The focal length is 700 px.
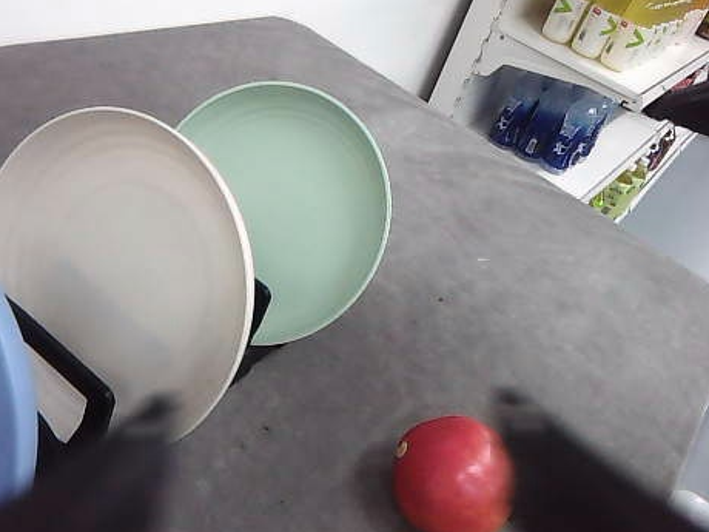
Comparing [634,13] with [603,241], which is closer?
[603,241]

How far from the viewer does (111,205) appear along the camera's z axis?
1.421 ft

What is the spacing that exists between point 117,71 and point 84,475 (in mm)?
815

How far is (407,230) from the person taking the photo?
76.4 cm

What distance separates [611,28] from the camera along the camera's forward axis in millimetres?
1571

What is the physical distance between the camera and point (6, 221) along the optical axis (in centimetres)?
44.5

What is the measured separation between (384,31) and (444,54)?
1.110ft

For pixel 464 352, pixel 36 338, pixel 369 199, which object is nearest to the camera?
pixel 36 338

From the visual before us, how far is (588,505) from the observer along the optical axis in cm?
8.9

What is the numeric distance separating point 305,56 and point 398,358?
0.61 meters

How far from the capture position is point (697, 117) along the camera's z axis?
316 mm

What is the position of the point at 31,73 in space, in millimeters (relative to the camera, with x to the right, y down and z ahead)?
(-354, -212, 757)

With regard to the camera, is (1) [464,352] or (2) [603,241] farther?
(2) [603,241]

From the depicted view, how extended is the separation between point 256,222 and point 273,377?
4.79 inches

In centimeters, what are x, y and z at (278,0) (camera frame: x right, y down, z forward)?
(-12.7, -44.1, 115.0)

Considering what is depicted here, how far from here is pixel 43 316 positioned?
0.45 meters

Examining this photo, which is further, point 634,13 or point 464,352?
point 634,13

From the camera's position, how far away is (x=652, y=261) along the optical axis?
0.90m

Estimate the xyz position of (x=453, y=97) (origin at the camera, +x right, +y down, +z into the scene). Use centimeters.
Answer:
(25.4, -43.1, 178.5)

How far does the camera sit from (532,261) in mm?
800

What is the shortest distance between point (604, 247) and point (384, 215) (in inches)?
19.00

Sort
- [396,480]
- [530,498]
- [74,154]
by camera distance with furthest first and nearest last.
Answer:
1. [396,480]
2. [74,154]
3. [530,498]

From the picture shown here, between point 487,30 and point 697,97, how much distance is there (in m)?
1.44
